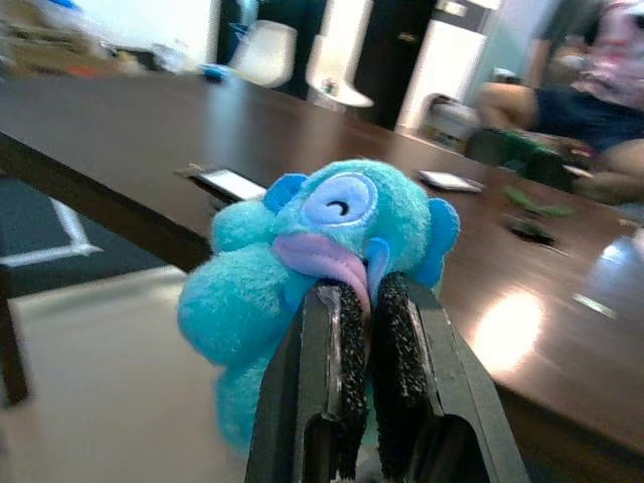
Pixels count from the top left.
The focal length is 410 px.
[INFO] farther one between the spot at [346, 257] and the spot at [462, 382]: spot at [346, 257]
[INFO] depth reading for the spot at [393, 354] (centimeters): 7.6
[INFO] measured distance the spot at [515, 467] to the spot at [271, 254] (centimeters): 7.4
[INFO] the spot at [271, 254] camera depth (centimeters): 11.4
